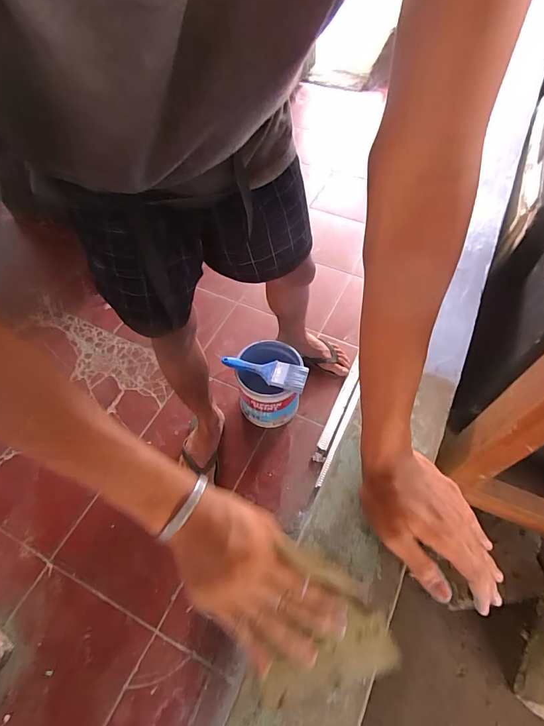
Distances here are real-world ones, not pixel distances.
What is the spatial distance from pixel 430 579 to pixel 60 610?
943mm

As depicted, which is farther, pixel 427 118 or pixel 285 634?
pixel 285 634

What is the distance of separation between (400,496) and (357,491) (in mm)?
54

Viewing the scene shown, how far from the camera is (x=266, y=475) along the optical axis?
104.8 centimetres

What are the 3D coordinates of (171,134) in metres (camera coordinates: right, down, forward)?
(-0.071, -0.160, 0.274)

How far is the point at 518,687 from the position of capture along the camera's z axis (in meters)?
0.546

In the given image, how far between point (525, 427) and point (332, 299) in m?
1.346

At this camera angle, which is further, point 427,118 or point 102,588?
point 102,588

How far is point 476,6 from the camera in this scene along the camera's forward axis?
0.197 m

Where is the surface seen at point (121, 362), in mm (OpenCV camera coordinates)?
(-511, 2, 1287)

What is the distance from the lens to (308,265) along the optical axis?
2.623 ft

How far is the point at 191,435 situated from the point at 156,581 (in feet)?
1.232

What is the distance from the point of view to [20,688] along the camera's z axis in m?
0.810

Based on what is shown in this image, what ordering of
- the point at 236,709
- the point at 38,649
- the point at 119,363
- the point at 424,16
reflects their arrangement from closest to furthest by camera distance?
the point at 424,16 → the point at 236,709 → the point at 38,649 → the point at 119,363

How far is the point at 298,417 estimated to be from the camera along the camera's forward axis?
3.761 ft

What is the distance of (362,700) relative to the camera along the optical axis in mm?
292

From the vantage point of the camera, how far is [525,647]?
572 mm

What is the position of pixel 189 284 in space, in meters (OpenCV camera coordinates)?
(-0.137, -0.128, 0.635)

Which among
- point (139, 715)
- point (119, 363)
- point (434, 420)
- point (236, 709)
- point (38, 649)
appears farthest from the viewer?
point (119, 363)

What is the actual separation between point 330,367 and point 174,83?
3.349 feet

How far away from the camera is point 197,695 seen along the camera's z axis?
0.789m

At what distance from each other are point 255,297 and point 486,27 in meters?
1.299

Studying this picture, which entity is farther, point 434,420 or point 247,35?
point 434,420
